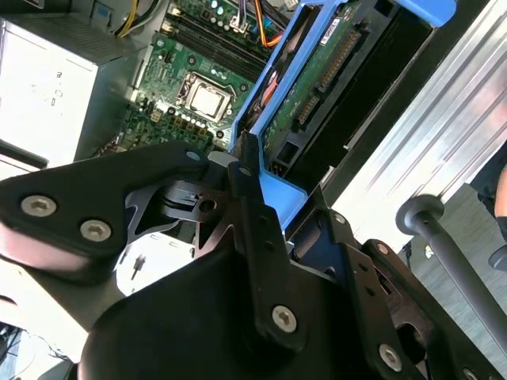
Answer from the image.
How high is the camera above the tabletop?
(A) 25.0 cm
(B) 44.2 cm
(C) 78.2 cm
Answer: (B)
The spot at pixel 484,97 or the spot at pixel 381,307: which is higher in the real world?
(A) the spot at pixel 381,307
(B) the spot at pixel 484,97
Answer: (A)
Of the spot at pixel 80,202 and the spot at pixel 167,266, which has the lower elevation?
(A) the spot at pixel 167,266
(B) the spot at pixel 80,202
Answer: (A)
